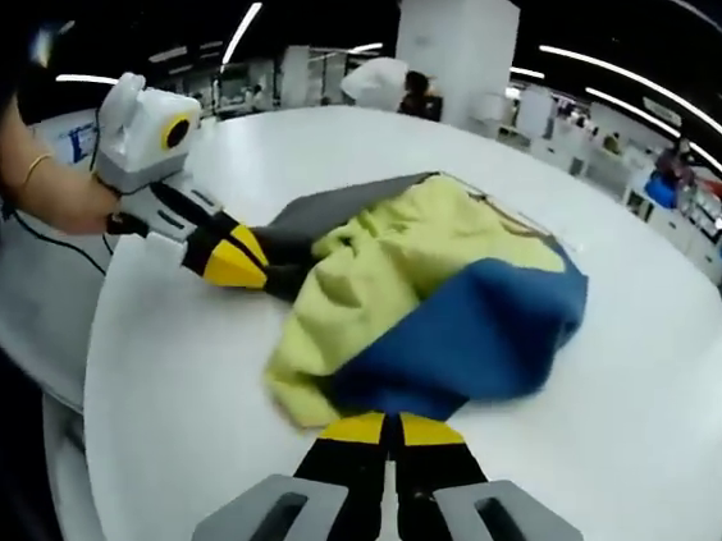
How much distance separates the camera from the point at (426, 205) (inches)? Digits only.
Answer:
11.7
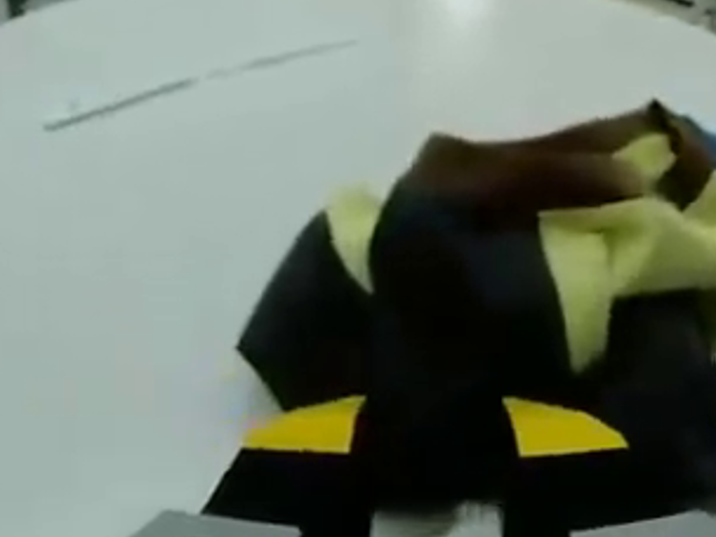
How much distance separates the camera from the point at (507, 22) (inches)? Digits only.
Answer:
18.1
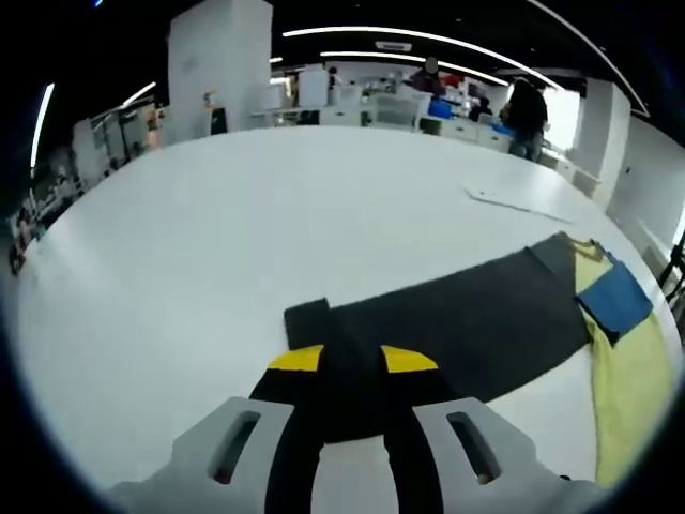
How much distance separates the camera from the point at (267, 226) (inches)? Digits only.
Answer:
9.7
